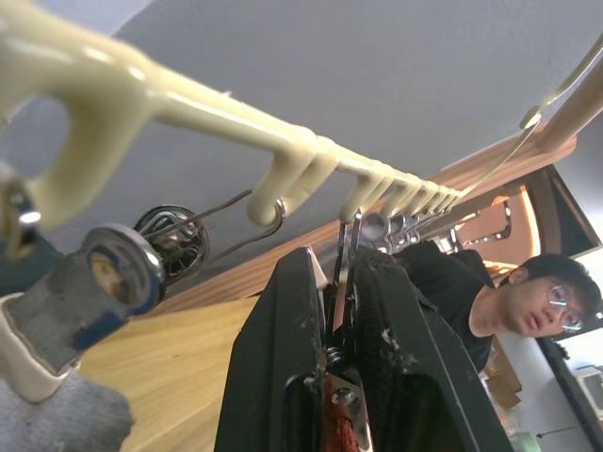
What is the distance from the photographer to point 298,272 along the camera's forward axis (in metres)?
0.080

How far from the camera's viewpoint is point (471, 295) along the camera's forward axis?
966 millimetres

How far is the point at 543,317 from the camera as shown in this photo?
861 millimetres

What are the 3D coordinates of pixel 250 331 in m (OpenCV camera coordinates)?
(-0.009, 0.020, 0.068)

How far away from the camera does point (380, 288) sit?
7.2cm

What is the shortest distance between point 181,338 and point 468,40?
26.94 inches

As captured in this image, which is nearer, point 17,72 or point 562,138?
point 17,72

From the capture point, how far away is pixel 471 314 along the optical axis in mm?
959

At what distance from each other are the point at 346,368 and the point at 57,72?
79 millimetres

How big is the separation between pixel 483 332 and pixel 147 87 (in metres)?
1.066

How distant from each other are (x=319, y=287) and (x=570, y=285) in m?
0.990

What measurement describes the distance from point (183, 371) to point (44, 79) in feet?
1.059

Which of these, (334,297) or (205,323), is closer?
(334,297)

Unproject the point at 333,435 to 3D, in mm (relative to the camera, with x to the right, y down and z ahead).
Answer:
(7, 42, 72)

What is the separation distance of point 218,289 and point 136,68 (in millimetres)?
467

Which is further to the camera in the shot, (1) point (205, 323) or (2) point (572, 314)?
(2) point (572, 314)

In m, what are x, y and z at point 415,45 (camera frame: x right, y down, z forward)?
(0.207, -0.320, 0.658)

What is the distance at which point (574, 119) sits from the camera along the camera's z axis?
0.359 meters

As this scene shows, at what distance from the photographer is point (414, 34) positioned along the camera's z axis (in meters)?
0.652

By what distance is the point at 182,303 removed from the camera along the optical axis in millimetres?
518

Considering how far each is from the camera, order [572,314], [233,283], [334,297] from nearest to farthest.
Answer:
[334,297] < [233,283] < [572,314]

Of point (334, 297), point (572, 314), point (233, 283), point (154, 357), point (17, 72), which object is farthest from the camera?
point (572, 314)

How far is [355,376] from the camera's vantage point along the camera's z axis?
0.078 metres
